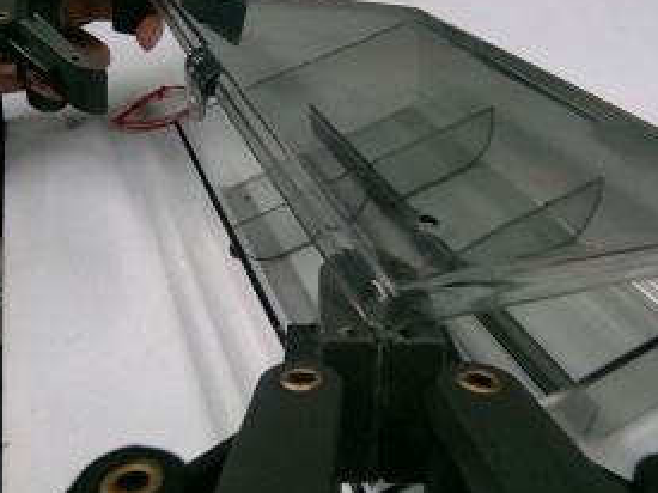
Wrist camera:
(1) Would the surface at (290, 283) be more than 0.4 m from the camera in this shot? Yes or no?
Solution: No
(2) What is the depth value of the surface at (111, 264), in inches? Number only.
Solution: 9.4
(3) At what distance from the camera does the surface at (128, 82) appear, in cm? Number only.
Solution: 36.9
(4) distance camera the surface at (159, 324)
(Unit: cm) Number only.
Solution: 20.7
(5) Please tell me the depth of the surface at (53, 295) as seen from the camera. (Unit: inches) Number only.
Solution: 9.0
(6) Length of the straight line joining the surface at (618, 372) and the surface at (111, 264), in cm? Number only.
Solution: 20.6
